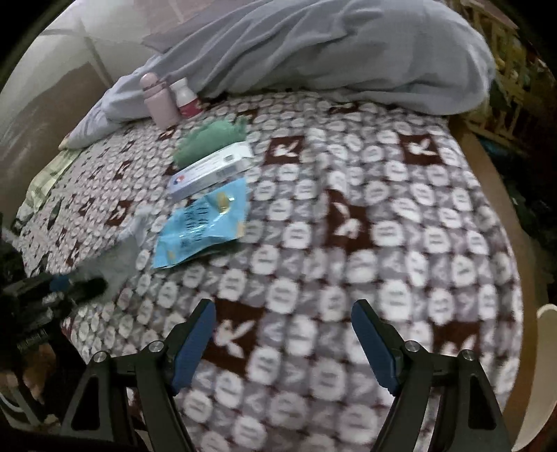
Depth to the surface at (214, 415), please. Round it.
12 cm.
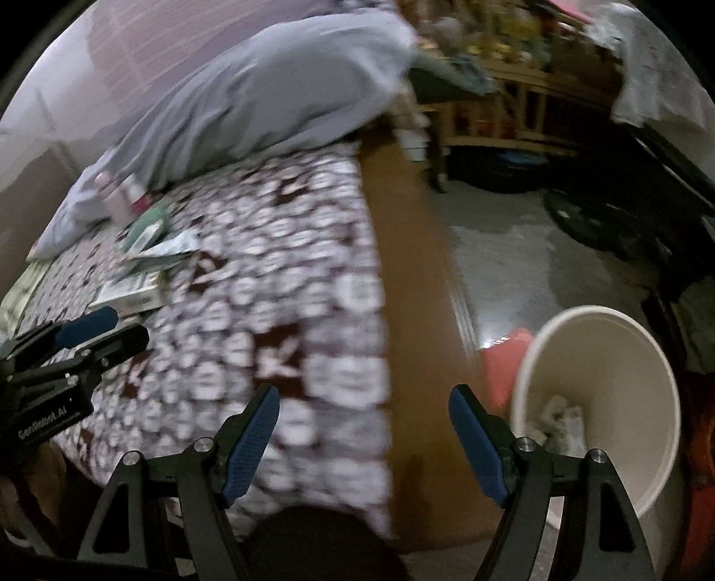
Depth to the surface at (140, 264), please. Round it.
26 cm.
